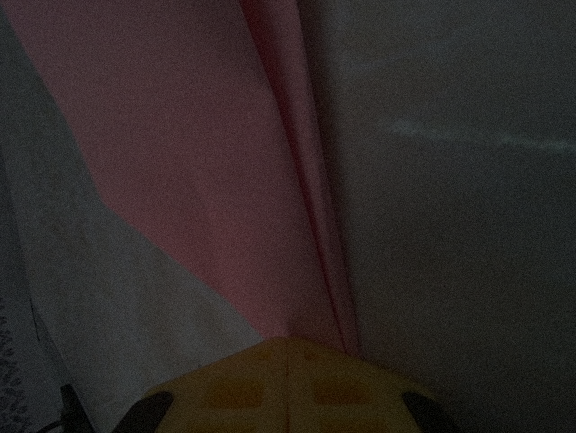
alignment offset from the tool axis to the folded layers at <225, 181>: left: 0.6 inches / up: 1.7 inches
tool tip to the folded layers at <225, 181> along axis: 0.6 inches
